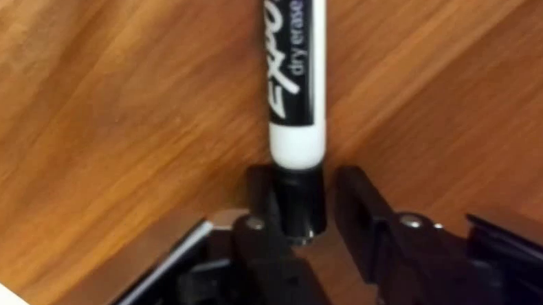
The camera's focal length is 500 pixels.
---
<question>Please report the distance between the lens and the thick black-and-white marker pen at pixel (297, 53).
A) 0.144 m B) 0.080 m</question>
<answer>A)</answer>
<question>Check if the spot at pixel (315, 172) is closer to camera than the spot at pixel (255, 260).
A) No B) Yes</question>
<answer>A)</answer>
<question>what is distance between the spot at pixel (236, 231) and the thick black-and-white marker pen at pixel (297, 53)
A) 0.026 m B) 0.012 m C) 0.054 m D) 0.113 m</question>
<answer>C)</answer>
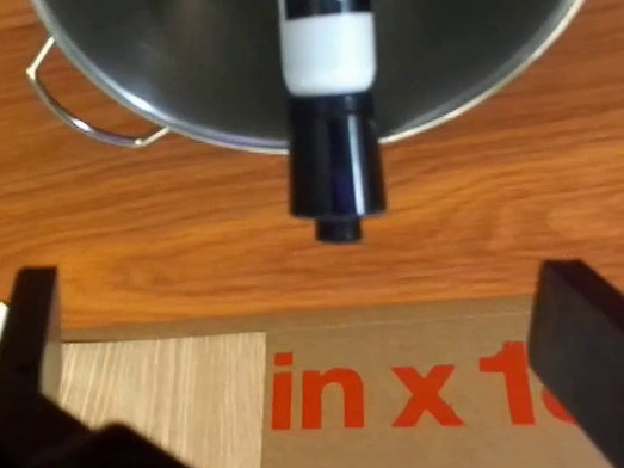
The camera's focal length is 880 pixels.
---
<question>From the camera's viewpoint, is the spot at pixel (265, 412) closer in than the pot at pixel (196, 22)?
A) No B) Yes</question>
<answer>A)</answer>
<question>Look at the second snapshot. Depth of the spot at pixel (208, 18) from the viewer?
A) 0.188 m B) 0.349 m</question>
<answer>A)</answer>
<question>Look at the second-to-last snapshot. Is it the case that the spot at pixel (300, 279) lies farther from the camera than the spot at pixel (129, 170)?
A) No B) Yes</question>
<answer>A)</answer>
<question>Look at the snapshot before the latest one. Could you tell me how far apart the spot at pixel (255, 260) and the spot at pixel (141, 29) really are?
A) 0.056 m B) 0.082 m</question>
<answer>B)</answer>
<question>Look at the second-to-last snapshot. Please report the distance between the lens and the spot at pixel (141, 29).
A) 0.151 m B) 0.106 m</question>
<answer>A)</answer>
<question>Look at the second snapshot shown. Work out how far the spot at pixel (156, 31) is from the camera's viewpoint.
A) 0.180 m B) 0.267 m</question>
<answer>A)</answer>
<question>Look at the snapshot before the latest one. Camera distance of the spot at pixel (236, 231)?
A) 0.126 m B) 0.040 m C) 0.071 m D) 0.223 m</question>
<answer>A)</answer>
